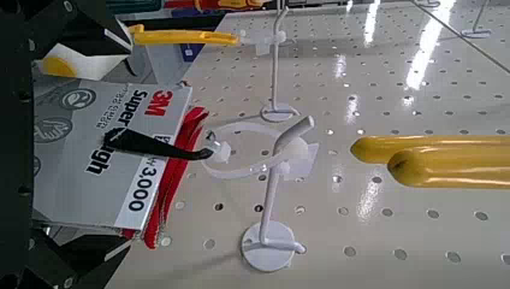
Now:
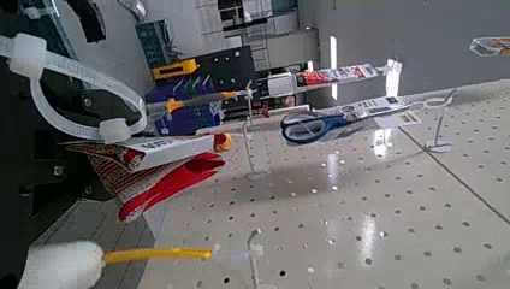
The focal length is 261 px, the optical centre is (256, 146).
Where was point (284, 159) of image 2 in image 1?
[312, 34]
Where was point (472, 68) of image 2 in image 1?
out of view
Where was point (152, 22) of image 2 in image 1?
out of view
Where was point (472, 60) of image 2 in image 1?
out of view
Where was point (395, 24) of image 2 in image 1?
out of view
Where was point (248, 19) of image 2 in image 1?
out of view
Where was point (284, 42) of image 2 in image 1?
out of view
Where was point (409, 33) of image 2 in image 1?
out of view
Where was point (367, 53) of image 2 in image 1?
out of view
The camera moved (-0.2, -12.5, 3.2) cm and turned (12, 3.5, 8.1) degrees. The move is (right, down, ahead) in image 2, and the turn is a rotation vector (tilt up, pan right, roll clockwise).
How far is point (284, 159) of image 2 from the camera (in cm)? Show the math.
Same point in image 1: (312, 34)
Lens distortion: small
Corrected for the turn = (312, 34) rotated by (-12, -3.5, -8.1) degrees = (281, 90)
Shift in y = 90 − 159 = -69 px
Pixels from centre = 90 − 146 = -56 px
Depth = (focal length × move down − pixels from centre × move ahead) ÷ shift = (261 × (-12.5) − (-56) × 3.2) ÷ (-69) = (-3262.5 − (-179.2)) ÷ (-69) = -3083.3 ÷ (-69) = 44.7 cm
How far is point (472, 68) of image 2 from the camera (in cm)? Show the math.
Same point in image 1: out of view, so can't triangulate
Depth by eye ≈ 181.1 cm
